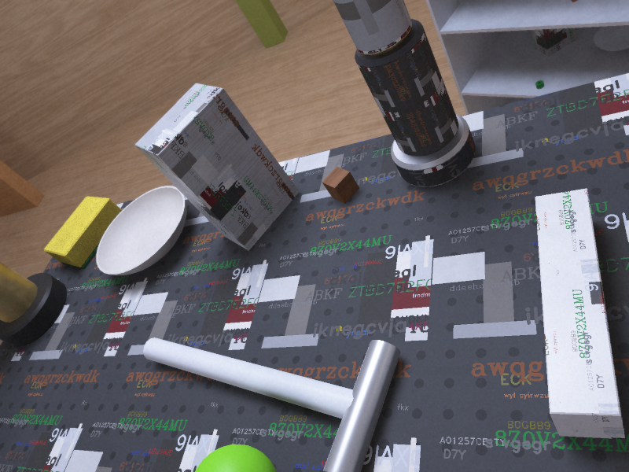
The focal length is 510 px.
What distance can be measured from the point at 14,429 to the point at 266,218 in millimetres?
405

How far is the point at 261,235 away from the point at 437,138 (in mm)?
244

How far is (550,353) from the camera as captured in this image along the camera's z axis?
1.119 ft

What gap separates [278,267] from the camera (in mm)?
582

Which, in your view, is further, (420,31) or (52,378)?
(52,378)

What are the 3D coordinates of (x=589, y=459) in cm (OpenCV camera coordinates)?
(17.8, 14.5, 33.3)

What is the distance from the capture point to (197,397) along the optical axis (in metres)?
0.522

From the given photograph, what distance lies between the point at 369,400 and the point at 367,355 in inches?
1.49

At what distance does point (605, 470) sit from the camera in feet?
1.067

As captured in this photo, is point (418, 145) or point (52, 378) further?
point (52, 378)

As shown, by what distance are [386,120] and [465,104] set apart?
1231 millimetres

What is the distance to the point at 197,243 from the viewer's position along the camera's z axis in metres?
0.686

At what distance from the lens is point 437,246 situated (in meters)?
0.494

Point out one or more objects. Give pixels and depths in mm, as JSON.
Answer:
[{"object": "sponge", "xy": [82, 232], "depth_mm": 777}, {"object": "bowl", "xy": [142, 232], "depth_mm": 763}, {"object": "box", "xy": [219, 164], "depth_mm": 562}, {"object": "can", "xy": [411, 94], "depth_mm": 468}]

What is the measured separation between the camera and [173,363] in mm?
540

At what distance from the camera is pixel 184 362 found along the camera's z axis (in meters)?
0.528

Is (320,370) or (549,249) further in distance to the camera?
(320,370)

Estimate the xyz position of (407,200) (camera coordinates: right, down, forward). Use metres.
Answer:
(0.100, -0.038, 0.551)
